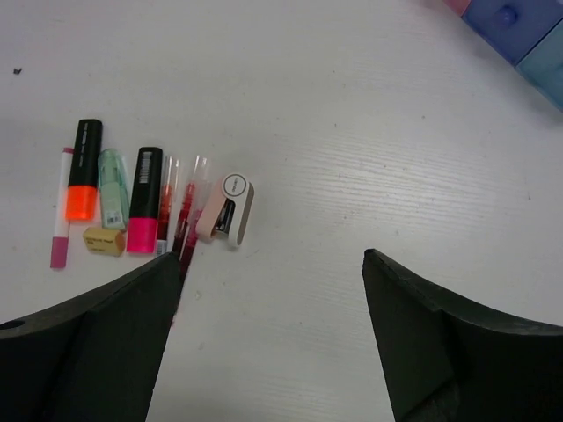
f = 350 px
The TCP must translate sideways to align with the centre-frame pens at (180, 221), by 9.2 centimetres left.
The gripper's remaining advance to be level with the centre-frame pens at (180, 221) is 12.7 centimetres.
